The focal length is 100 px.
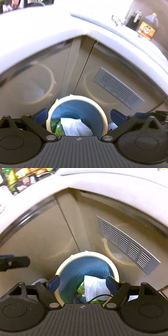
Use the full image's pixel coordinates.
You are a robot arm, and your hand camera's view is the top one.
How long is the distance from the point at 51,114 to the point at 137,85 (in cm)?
35.4

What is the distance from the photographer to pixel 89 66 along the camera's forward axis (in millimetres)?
381

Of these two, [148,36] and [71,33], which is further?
[148,36]

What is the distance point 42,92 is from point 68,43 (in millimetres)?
179

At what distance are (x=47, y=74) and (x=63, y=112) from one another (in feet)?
1.058

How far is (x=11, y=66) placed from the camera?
125 millimetres

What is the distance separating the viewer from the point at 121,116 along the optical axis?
0.350ft

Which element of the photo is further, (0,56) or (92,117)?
(92,117)

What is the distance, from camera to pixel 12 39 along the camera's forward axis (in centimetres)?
11.7

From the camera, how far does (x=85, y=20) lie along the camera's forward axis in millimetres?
280

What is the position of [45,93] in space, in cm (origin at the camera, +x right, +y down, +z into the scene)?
(-14.2, 3.6, 33.2)

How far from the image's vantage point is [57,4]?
0.449 metres

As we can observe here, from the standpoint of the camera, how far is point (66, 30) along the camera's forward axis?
0.200m

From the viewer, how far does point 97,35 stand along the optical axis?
0.270 metres

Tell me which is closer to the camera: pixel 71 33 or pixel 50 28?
pixel 50 28

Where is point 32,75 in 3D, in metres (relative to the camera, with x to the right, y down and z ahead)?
(-0.124, -0.020, 0.209)

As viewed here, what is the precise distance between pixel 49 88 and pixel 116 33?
0.299 m
